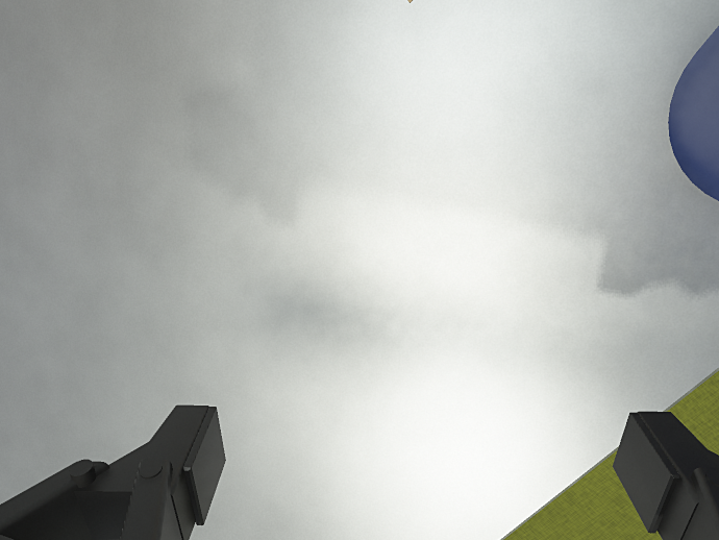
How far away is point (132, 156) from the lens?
217 mm

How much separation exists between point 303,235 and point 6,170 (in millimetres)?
154

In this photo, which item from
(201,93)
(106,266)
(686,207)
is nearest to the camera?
(686,207)

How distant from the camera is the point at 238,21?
194 millimetres

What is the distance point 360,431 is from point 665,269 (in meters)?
0.135

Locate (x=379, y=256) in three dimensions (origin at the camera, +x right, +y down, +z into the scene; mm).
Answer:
(8, -5, 195)

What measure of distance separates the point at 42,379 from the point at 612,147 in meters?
0.284

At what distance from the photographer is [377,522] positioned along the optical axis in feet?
0.712

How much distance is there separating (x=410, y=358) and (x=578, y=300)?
0.225ft

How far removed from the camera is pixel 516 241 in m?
0.181

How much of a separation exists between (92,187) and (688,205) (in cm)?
24.3

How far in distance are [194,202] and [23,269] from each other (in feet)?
0.343

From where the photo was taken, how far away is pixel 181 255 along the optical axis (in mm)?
219

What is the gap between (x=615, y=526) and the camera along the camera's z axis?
1.018 m

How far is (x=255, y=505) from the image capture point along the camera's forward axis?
9.16 inches

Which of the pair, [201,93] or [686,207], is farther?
[201,93]

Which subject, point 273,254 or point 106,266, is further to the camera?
point 106,266

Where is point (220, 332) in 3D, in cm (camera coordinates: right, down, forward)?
(-6.3, 2.8, 22.1)

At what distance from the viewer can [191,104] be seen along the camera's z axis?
205 millimetres

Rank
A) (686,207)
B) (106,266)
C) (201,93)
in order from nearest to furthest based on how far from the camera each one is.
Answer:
(686,207) → (201,93) → (106,266)

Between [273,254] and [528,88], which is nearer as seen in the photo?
[528,88]

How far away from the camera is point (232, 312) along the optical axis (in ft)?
0.713

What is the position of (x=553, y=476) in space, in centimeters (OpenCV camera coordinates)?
(7.7, 8.2, 19.3)
